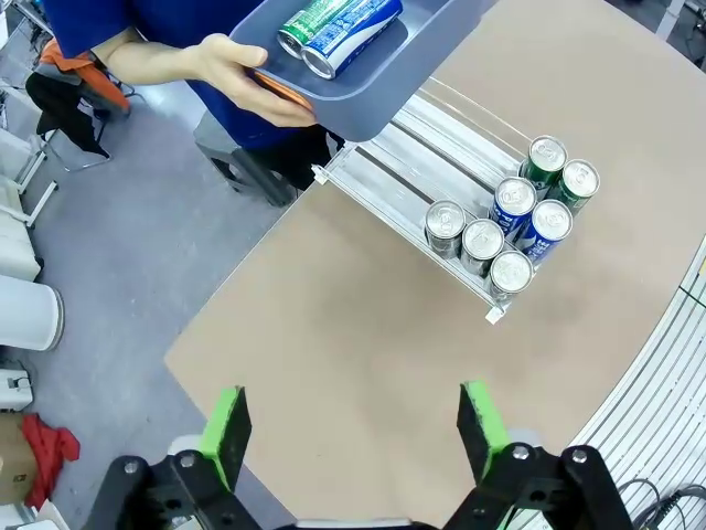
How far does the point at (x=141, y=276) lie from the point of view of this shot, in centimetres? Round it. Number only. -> 175
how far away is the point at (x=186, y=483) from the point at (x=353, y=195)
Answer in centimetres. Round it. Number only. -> 59
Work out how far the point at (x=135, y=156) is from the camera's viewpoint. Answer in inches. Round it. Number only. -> 76
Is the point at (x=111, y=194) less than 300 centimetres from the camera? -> Yes.
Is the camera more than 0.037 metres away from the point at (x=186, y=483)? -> Yes.
